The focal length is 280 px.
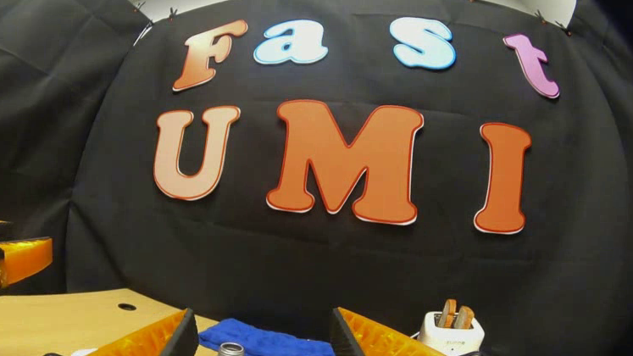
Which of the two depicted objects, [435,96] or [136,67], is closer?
[435,96]

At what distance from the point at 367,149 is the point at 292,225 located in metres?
0.26

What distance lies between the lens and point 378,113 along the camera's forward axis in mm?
644

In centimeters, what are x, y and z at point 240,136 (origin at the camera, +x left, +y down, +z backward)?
(19.9, -12.9, -69.4)

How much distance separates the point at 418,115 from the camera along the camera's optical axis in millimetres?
626

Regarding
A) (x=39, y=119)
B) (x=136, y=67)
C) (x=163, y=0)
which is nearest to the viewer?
(x=39, y=119)

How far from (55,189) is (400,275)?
42.36 inches

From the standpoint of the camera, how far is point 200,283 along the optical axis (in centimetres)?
62.7

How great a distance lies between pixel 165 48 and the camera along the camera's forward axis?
36.55 inches

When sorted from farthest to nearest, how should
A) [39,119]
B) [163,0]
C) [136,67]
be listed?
[163,0] > [136,67] > [39,119]

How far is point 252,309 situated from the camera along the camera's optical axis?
0.60m

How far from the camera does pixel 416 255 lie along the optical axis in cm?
55.7

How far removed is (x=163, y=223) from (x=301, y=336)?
0.53 m

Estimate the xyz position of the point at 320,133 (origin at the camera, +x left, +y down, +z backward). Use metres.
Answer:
(-0.013, -0.122, -0.650)

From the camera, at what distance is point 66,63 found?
0.61 meters

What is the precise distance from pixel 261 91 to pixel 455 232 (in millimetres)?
657

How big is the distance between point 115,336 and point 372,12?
1314 millimetres

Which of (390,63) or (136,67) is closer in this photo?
(390,63)

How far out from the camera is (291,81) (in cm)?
73.4

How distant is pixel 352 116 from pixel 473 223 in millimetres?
408

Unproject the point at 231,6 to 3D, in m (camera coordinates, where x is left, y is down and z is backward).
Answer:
(0.337, -0.925, -0.984)

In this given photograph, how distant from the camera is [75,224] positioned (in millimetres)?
633

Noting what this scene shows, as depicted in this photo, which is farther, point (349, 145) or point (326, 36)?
point (326, 36)
